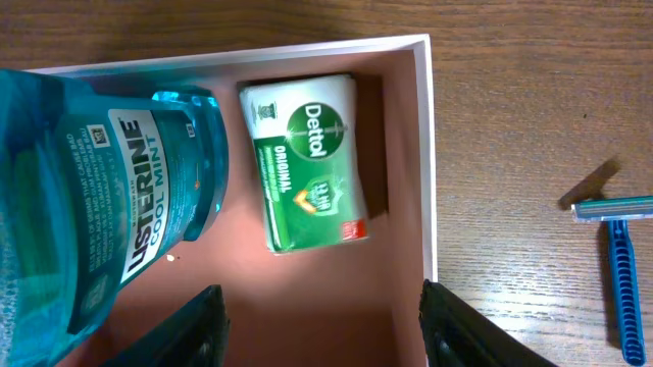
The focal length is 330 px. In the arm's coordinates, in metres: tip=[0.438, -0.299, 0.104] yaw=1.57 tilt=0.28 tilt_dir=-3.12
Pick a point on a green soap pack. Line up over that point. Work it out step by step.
Green soap pack: pixel (300, 111)
Spot straight below the gripper: (326, 223)
Gap right in the image: about -0.013 m
Gap up in the image: about 0.056 m
Image right, in the arm's axes = (cos(yaw), sin(yaw)) = (cos(1.57), sin(1.57)) = (0.001, 1.000)
Image up, in the arm's axes = (-sin(yaw), cos(yaw)) = (-1.000, 0.001)
Move = gap right * image right + gap up * image up = -0.013 * (0.001, 1.000) + 0.056 * (-1.000, 0.001) = (-0.056, -0.013) m
Goal = tip + move = (0.438, -0.299) + (-0.056, -0.013) = (0.382, -0.312) m
Distance to move = sqrt((-0.056)^2 + (-0.013)^2) = 0.057 m
Lined up before the move (within 0.02 m)? 0.057 >= 0.02, so no
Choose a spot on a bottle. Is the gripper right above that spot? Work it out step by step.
Bottle: pixel (114, 161)
Spot straight below the gripper: (326, 223)
Gap right in the image: about -0.058 m
Gap up in the image: about 0.040 m
Image right, in the arm's axes = (cos(yaw), sin(yaw)) = (cos(1.57), sin(1.57)) = (0.001, 1.000)
Image up, in the arm's axes = (-sin(yaw), cos(yaw)) = (-1.000, 0.001)
Move = gap right * image right + gap up * image up = -0.058 * (0.001, 1.000) + 0.040 * (-1.000, 0.001) = (-0.040, -0.058) m
Goal = tip + move = (0.438, -0.299) + (-0.040, -0.058) = (0.398, -0.357) m
Distance to move = sqrt((-0.040)^2 + (-0.058)^2) = 0.070 m
Lined up (within 0.02 m)? 0.070 >= 0.02, so no
